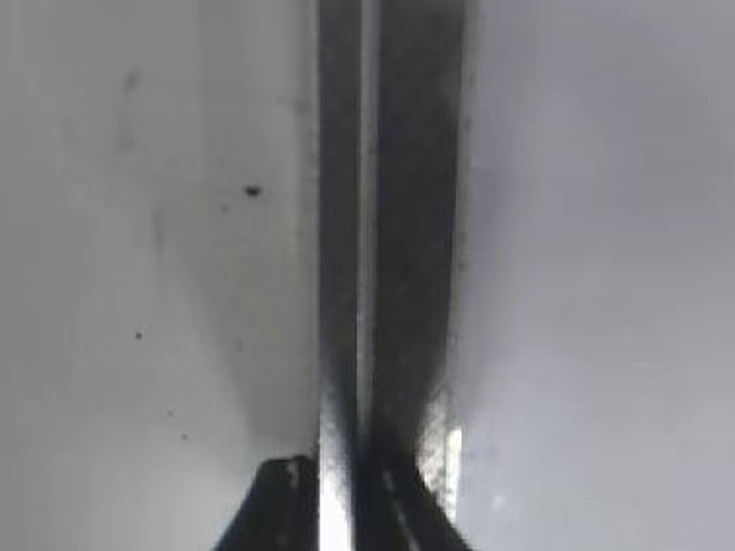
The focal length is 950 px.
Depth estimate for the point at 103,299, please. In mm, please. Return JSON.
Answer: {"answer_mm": 112}
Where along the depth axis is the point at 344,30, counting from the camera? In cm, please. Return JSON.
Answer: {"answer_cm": 10.1}
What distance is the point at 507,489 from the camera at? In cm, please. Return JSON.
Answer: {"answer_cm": 12.3}
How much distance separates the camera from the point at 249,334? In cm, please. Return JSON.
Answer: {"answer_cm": 11.4}
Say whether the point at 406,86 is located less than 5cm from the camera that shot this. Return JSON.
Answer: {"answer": false}
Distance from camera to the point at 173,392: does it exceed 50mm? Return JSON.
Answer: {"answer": true}
